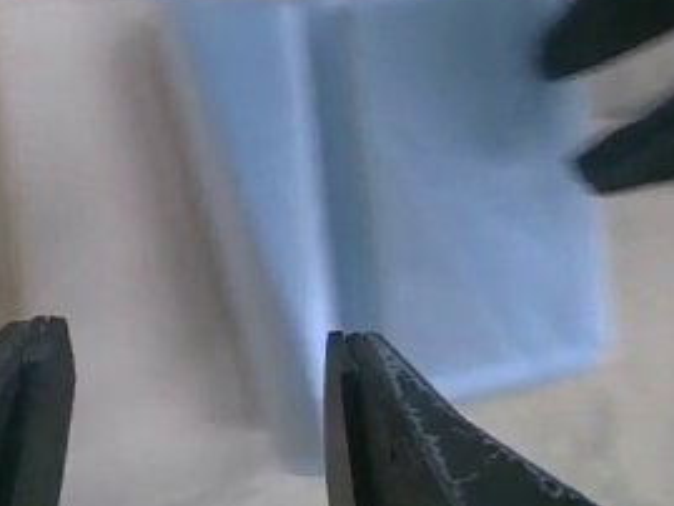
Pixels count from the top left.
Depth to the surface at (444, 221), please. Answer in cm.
24.7 centimeters

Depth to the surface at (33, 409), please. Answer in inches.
4.9 inches

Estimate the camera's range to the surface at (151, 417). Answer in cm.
23.3 centimeters

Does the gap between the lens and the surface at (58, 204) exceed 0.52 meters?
no

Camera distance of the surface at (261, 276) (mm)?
236 millimeters

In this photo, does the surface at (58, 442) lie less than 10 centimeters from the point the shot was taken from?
no

